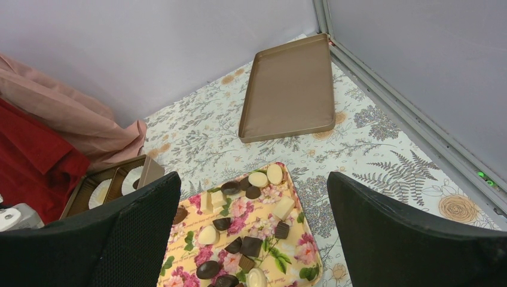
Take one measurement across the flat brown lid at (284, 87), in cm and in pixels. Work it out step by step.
Actual size ~ 21.2 cm
Edge pixels: (246, 92), (332, 83)
Size in pixels = sqrt((332 - 246)**2 + (92 - 83)**2) = 86 px
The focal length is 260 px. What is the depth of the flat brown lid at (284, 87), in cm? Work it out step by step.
Distance from the camera = focal length * actual size / size in pixels = 260 * 21.2 / 86 = 64.1 cm
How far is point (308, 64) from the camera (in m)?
0.635
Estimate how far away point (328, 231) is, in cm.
37.9
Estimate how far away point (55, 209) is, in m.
0.593
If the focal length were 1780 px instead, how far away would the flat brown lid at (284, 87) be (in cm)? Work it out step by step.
Distance from the camera = focal length * actual size / size in pixels = 1780 * 21.2 / 86 = 438.8 cm
